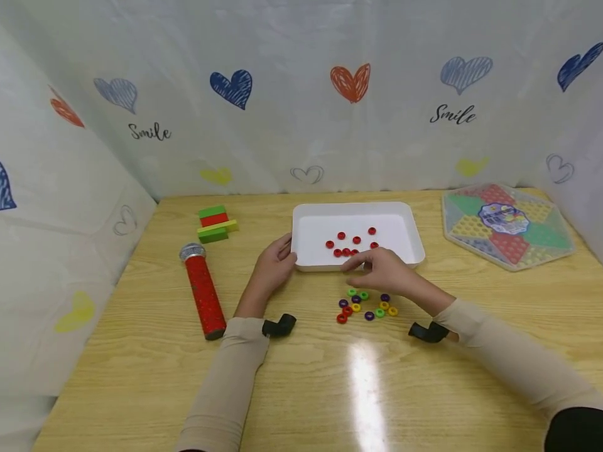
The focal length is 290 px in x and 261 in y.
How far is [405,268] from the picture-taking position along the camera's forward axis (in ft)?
1.474

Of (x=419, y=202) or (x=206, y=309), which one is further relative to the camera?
(x=419, y=202)

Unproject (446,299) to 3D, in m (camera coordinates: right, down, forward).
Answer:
(0.214, 0.120, 0.423)

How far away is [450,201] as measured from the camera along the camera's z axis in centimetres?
70.1

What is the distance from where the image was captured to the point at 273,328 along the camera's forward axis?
0.503 m

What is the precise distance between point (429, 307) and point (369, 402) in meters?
0.187

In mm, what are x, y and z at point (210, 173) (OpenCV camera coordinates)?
(-216, -140, 706)

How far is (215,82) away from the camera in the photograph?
52.4 centimetres

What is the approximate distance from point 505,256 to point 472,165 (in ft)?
0.844

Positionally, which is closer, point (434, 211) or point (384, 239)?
point (384, 239)

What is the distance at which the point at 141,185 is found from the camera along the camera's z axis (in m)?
0.737

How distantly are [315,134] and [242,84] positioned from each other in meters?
0.172

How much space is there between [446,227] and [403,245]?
126 mm

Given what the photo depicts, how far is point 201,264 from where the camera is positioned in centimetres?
59.3

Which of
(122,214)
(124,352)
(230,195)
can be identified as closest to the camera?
(124,352)

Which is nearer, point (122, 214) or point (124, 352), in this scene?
point (124, 352)

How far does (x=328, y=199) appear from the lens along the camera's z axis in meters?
0.754

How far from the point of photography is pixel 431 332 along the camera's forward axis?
45.4 cm

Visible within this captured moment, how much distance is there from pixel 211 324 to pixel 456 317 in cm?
39.1

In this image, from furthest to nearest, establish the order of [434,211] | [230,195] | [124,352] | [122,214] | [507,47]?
1. [230,195]
2. [434,211]
3. [122,214]
4. [124,352]
5. [507,47]

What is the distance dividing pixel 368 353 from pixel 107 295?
51.0cm

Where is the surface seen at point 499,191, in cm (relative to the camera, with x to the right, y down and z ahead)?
(50.7, -9.8, 72.5)

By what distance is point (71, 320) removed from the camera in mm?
500
